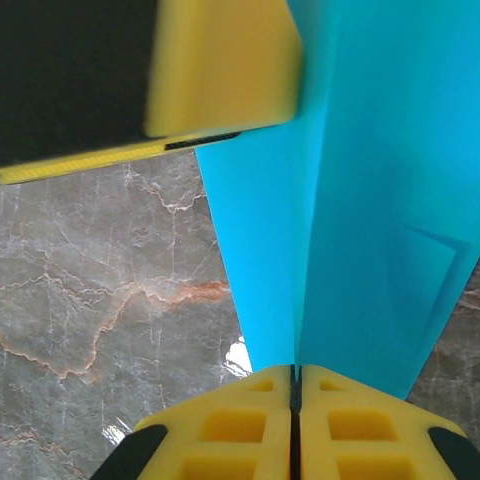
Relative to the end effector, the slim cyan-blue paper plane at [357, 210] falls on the right.
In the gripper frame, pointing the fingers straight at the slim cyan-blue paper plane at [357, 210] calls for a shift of 0.6 inches to the right and 1.3 inches up.
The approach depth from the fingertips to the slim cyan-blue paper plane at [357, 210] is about 1.1 inches.
